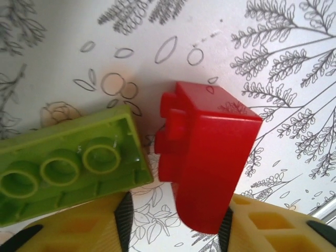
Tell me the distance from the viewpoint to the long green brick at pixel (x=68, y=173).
~3 inches
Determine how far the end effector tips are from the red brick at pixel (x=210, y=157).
~2 inches
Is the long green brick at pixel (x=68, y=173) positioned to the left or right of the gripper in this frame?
left
